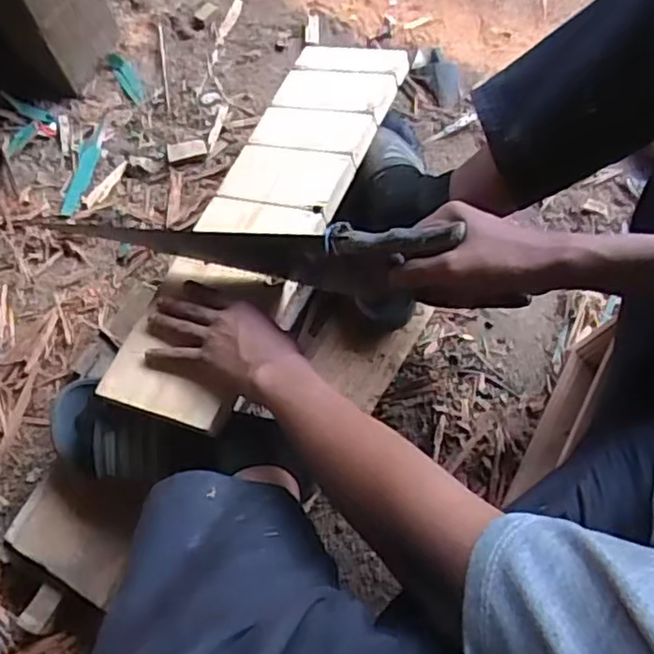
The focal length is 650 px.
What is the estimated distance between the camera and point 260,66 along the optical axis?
0.889 metres

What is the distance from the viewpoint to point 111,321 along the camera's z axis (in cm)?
75.4

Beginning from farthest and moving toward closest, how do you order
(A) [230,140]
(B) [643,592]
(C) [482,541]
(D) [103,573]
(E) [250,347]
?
(A) [230,140], (D) [103,573], (E) [250,347], (C) [482,541], (B) [643,592]

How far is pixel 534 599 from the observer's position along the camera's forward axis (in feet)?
0.786

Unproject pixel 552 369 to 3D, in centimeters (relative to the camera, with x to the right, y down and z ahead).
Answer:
(26.0, 4.9, 74.9)

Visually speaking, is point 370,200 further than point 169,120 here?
No

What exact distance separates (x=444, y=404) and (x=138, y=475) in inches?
13.16

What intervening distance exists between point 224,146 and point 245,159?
177 millimetres

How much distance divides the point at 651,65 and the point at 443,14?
478mm

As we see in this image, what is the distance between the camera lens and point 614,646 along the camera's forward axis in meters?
0.211

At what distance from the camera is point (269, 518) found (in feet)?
1.395

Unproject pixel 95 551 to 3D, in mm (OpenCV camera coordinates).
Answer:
(-224, 216, 626)

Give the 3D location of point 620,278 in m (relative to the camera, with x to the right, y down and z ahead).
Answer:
(0.199, -0.033, 0.441)

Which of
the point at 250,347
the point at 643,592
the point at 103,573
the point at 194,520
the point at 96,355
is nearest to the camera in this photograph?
the point at 643,592

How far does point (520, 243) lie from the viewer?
438 millimetres

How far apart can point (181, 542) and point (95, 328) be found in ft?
1.380

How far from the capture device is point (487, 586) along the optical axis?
0.865 ft

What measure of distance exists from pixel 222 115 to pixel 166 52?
132 millimetres

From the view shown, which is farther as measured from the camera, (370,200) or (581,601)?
(370,200)

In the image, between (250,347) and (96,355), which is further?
(96,355)

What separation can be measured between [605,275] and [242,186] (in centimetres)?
38.0

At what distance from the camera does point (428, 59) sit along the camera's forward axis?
34.62 inches

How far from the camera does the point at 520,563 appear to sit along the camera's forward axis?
0.258 metres
